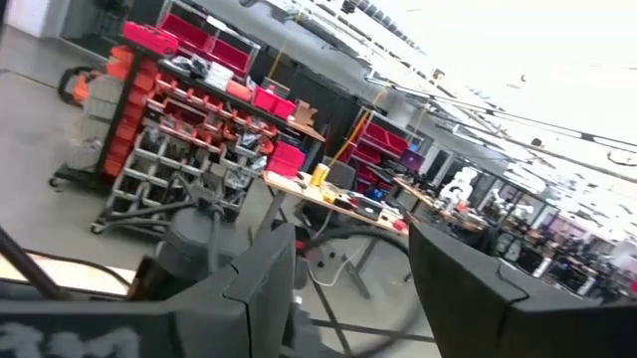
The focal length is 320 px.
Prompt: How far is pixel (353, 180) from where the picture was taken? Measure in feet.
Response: About 11.8 ft.

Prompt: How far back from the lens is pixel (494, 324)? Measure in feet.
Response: Roughly 0.2 ft.

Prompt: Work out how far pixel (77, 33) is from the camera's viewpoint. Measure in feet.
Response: The camera is 15.8 ft from pixel (77, 33).

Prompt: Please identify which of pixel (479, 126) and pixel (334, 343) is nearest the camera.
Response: I'd say pixel (334, 343).

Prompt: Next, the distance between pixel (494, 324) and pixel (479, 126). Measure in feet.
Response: Best guess: 19.1 ft.

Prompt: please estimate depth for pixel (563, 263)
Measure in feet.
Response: Roughly 15.7 ft.

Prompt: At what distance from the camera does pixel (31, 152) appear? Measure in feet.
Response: Estimated at 8.6 ft.

